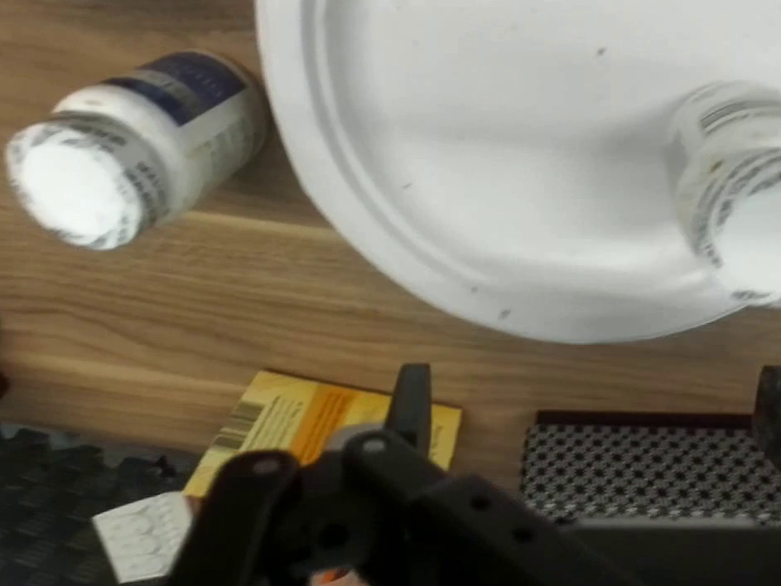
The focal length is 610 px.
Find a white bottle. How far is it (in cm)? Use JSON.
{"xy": [148, 135], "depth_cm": 18.1}
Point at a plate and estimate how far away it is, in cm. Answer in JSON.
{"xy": [472, 113], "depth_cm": 22.9}
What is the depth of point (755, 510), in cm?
24.7
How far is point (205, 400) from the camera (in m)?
0.348
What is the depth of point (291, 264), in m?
0.285
